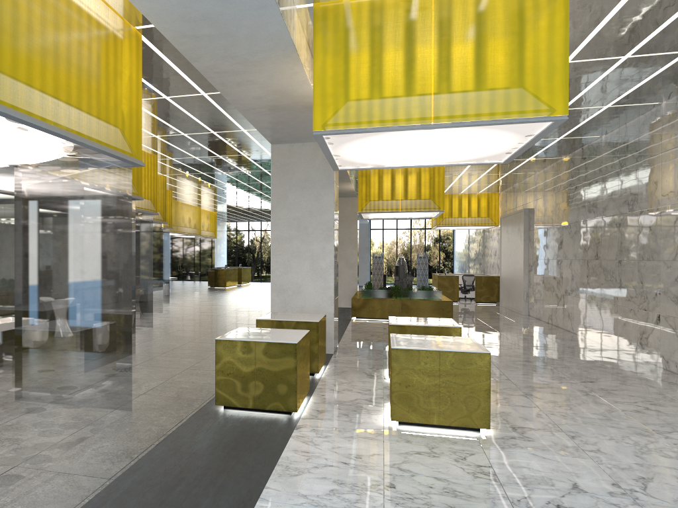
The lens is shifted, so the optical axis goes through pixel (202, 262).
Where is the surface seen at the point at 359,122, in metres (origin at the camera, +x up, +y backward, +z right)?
(1.89, -7.59, 2.13)

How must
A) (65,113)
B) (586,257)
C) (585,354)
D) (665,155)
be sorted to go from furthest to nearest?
(586,257) > (585,354) > (665,155) > (65,113)

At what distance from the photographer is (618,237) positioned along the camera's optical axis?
1489cm

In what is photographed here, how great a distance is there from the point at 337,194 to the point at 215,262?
36940 millimetres

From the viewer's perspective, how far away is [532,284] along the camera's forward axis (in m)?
23.5

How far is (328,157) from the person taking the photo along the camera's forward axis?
9522mm

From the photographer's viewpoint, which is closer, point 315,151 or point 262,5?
point 262,5

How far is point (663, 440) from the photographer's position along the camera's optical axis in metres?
7.57

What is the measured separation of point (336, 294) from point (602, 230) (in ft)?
26.3

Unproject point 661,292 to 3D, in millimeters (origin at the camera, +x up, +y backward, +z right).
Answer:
(-672, -12611, 10251)

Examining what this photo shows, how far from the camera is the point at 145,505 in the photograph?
552 centimetres

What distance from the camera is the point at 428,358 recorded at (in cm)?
792

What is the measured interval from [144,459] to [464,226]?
92.6ft

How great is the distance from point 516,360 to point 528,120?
8.42m

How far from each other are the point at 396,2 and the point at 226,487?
6.41 m

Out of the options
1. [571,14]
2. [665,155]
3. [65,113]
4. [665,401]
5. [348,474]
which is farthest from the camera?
[665,155]

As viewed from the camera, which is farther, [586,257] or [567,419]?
[586,257]

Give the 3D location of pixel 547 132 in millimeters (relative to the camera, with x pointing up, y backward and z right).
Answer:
(1749, -7597, 4652)

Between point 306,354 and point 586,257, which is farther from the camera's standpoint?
point 586,257

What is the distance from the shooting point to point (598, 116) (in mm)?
13784

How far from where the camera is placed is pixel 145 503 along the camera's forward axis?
5.56 m

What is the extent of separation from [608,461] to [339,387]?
4441mm

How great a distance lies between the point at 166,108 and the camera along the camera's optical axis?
13164 mm
